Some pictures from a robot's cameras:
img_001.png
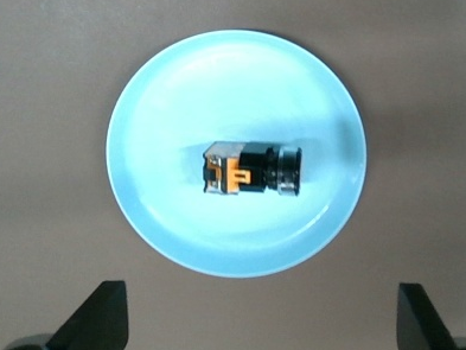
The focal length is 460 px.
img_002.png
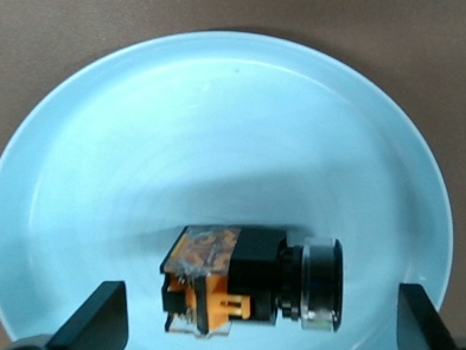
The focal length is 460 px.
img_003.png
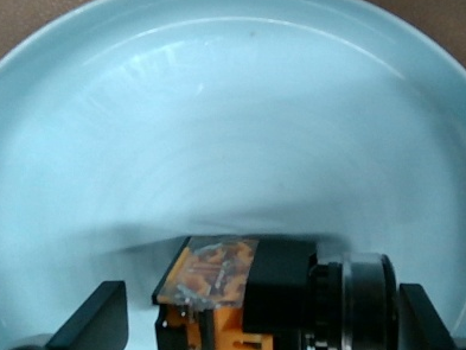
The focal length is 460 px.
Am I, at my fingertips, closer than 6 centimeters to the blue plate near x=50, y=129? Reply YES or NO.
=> NO
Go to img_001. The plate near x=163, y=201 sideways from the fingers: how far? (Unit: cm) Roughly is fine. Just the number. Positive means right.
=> -9
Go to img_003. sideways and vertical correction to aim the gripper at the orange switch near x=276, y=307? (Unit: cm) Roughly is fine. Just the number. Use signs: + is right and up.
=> (1, 2)
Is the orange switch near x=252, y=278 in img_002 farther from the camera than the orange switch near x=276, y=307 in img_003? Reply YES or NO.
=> YES
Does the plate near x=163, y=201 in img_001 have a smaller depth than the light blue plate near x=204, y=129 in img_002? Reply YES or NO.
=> NO
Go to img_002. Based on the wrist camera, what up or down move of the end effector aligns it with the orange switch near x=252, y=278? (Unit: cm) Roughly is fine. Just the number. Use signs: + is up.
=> 1
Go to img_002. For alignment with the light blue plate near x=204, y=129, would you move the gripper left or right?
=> left
